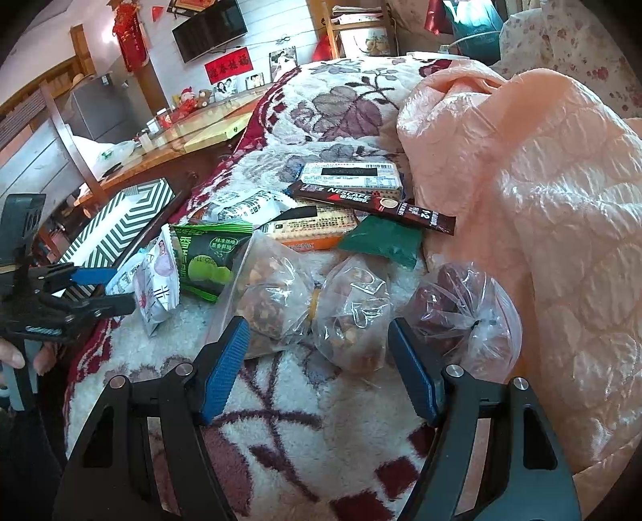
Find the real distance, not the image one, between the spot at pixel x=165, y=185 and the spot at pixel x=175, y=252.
23.0 cm.

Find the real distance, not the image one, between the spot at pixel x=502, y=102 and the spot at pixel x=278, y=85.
50.2 cm.

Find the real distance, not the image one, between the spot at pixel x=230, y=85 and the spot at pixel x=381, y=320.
234.5 cm.

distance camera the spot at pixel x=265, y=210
18.8 cm.

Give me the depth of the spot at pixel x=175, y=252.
15.2 cm.

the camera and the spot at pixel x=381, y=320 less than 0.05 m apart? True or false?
False.

